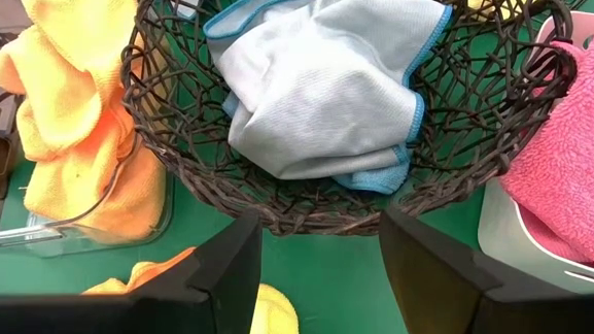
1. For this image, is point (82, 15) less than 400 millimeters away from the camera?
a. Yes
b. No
a
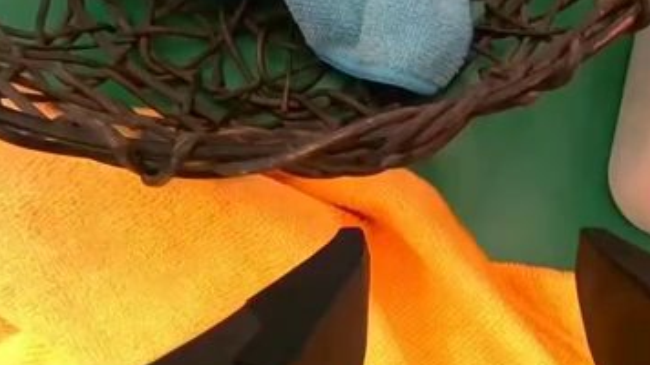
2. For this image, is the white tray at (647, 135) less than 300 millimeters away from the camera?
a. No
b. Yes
b
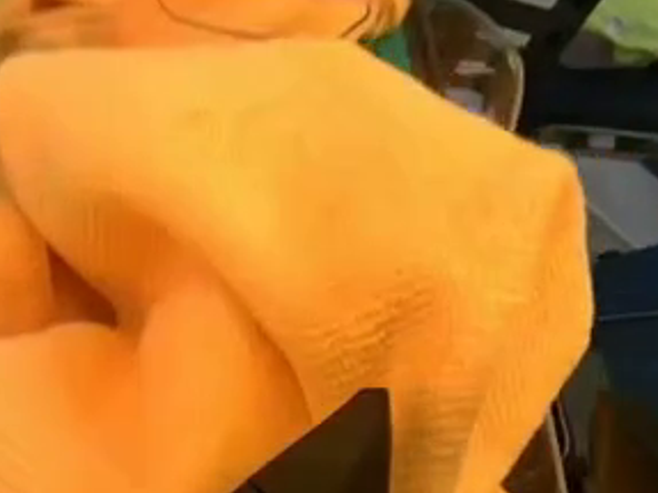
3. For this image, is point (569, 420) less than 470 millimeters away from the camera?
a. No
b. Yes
b
